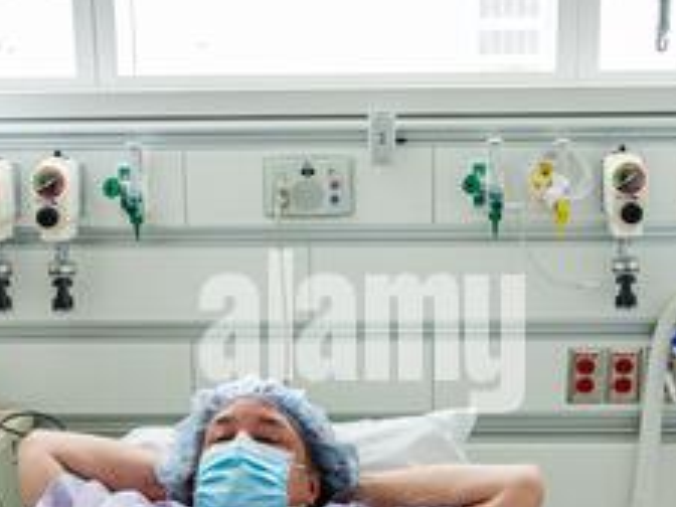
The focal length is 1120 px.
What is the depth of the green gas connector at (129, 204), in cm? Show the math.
Endpoints: (103, 180), (142, 232)
Physical span: about 11.8 cm
Span in pixels = sqrt((142 - 103)^2 + (232 - 180)^2) = 65 px
Depth = focal length * physical span / span in pixels = 1120 * 11.8 / 65 = 203.3 cm
